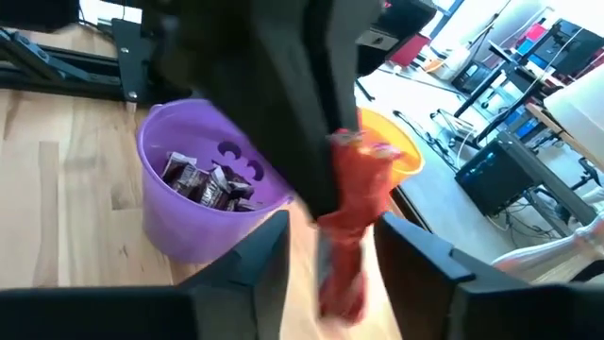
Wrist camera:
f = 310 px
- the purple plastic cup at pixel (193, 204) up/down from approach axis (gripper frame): 50 mm down.
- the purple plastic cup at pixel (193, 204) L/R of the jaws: Left.
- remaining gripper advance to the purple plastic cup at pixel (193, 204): 114 mm.
